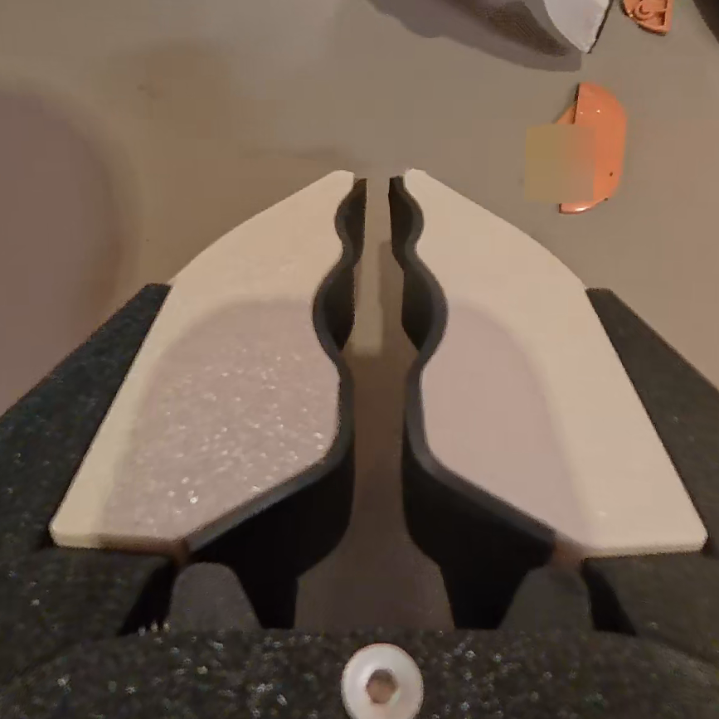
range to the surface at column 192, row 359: 8 centimeters
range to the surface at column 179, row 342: 9 centimeters
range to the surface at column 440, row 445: 8 centimeters
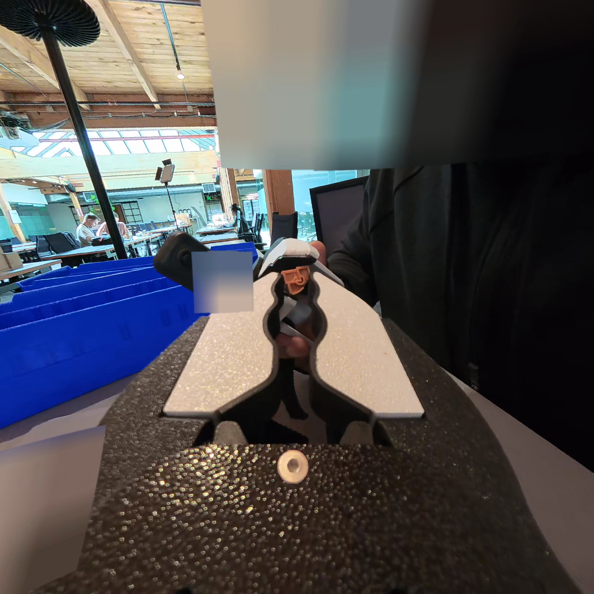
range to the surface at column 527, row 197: 19 centimeters
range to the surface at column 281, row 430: 22 centimeters
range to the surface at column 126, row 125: 489 centimeters
